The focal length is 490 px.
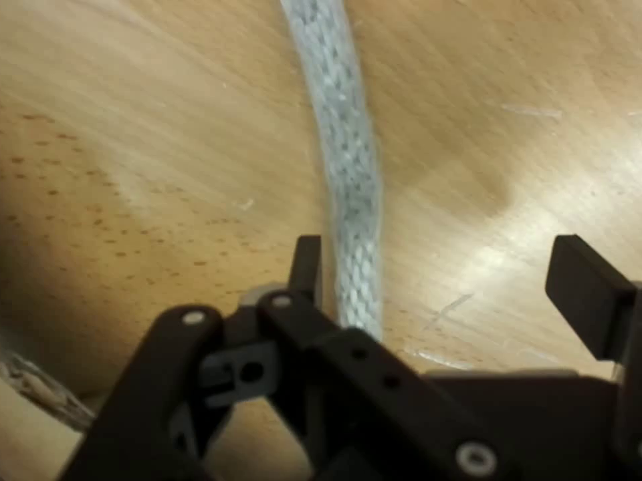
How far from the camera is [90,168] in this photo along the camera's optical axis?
170 mm

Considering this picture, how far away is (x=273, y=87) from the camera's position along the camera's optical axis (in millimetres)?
158

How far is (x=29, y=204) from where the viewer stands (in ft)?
0.577

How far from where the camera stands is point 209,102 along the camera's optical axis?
160 millimetres

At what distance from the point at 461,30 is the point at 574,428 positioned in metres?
0.119

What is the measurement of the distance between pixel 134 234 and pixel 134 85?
5.2cm

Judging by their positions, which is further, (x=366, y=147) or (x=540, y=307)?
(x=540, y=307)

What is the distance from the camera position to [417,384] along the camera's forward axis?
81 mm

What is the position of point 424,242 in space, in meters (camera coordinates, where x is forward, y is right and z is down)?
(0.182, 0.039, 0.001)

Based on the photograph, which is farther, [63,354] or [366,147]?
[63,354]

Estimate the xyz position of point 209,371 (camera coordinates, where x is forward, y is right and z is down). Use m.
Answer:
(0.106, -0.024, 0.028)

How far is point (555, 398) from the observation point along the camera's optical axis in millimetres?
86

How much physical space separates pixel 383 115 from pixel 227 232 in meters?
0.069

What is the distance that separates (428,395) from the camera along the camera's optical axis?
0.077 m

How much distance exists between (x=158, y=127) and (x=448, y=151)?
0.317ft

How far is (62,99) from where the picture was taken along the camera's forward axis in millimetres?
161

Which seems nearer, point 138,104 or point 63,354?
point 138,104
